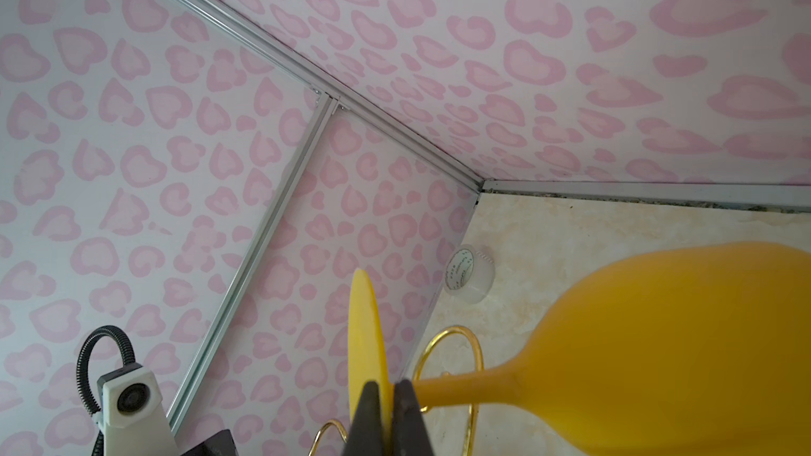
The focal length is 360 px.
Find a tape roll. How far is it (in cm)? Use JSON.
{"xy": [473, 269], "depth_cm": 64.6}
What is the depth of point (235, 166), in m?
0.699
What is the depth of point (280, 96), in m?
0.716
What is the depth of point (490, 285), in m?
0.656
